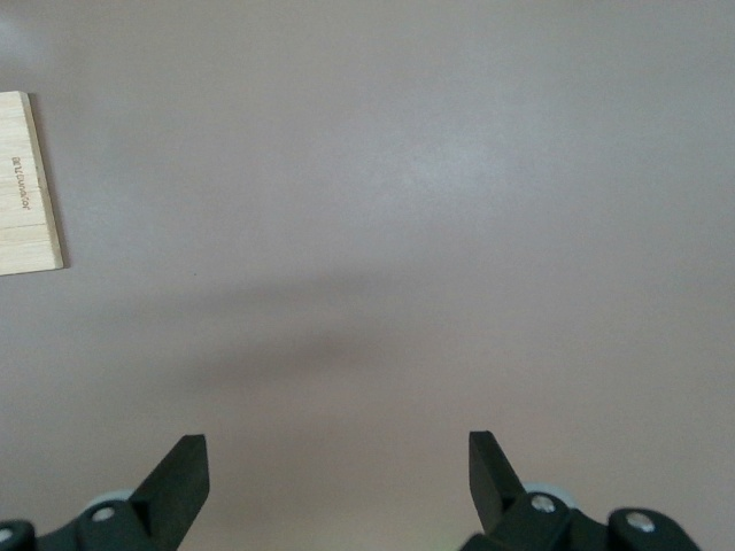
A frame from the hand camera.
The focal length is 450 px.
What depth does the camera see the spot at (184, 241) at (mm)?
620
What distance is the spot at (241, 441) from the camera at (mm)?
658
I'm wondering how far the spot at (241, 441) is from the spot at (184, 241). I need it in mm.
305
What's the camera depth reading for the spot at (577, 92) (mm)?
580
How far from the spot at (107, 134) is the spot at (577, 92) (mm)?
634
Range to the spot at (186, 102) (mm)?
594
